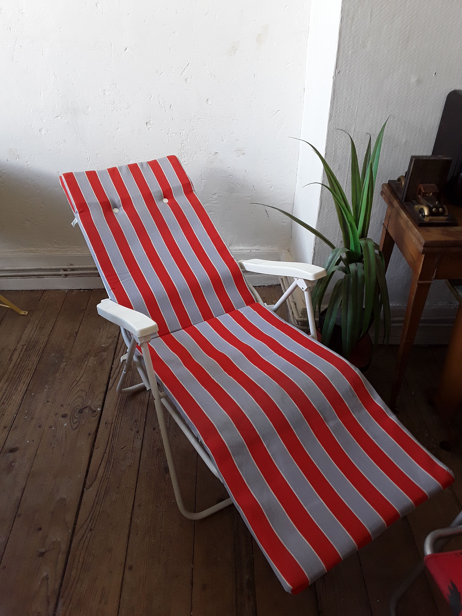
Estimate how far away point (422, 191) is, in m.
1.41
